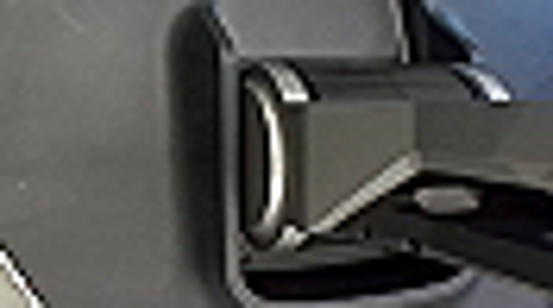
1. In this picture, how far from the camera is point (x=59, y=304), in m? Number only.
0.367
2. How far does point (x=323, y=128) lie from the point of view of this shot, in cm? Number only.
31.7
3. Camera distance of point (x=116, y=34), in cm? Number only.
39.0
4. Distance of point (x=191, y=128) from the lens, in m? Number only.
0.402
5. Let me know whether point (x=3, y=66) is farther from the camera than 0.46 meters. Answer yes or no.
no
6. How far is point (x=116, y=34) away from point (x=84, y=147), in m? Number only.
0.083
